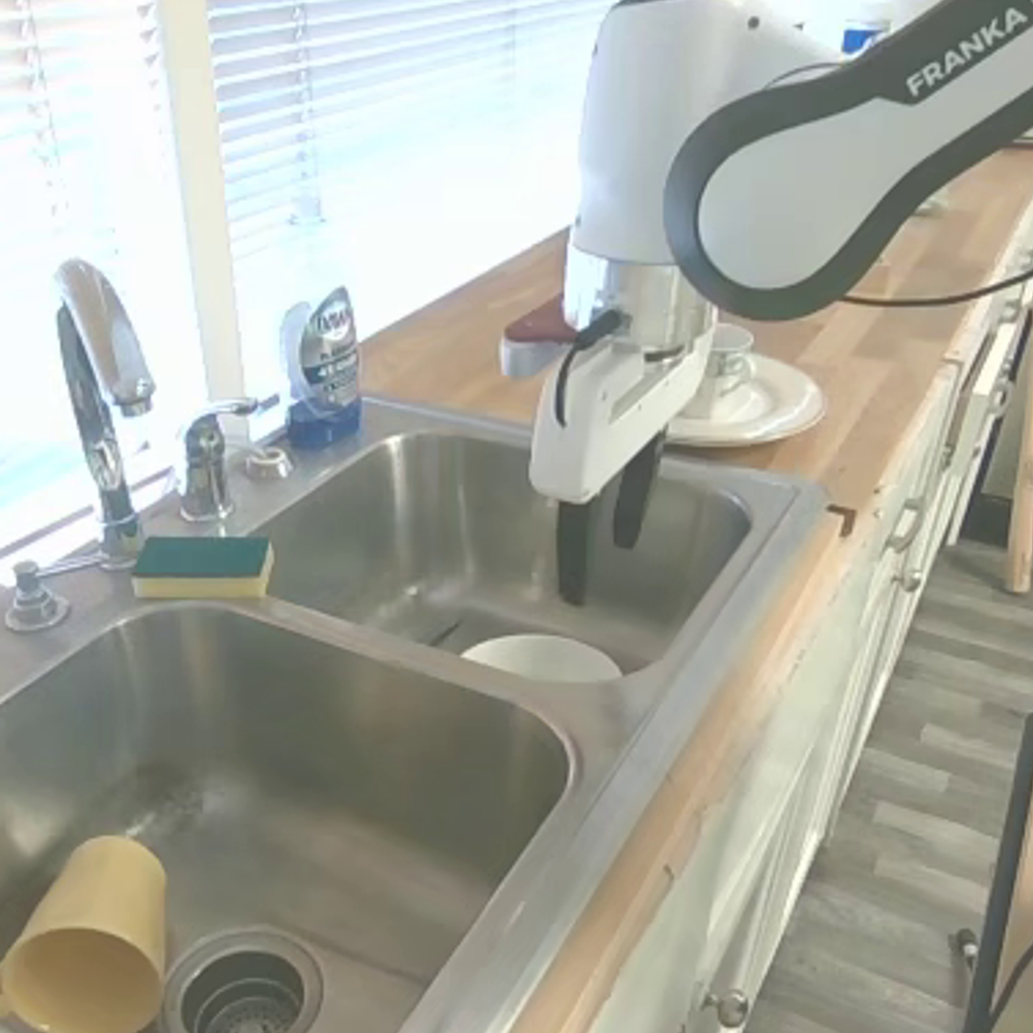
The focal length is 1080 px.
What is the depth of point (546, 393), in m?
0.599
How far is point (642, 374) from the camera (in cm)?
64.6
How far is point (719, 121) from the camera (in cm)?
47.7
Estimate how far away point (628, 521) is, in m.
0.766
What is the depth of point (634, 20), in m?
0.540
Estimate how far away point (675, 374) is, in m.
0.693
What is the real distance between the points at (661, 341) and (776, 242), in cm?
14.4
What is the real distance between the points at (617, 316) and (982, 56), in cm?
22.0
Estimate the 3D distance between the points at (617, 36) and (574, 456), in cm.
21.2
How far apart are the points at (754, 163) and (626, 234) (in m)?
0.128
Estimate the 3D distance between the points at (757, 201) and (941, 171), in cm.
7.2
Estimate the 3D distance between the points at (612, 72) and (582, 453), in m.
0.194
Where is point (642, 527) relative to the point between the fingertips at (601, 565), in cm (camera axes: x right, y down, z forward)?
3.2, -2.8, 1.5
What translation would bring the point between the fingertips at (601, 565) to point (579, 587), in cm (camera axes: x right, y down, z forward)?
-2.2, 1.6, -4.2
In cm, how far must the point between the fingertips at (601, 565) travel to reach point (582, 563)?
6.1
